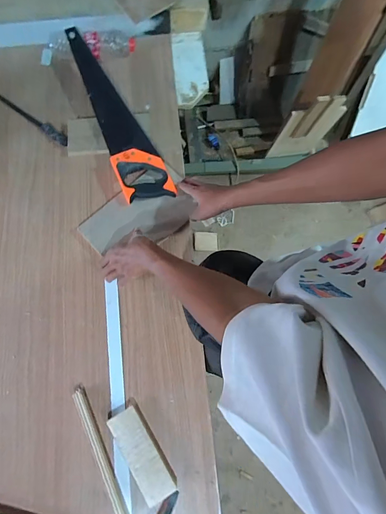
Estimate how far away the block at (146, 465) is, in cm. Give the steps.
Edge pixels: (122, 410), (170, 513)
Real size ≈ 21.5 cm
Size in the image = √((170 - 122)² + (513 - 410)²) = 114 px
Focal length ≈ 300 px
Depth = focal length · real size / size in the image = 300 · 21.5 / 114 = 56.6 cm
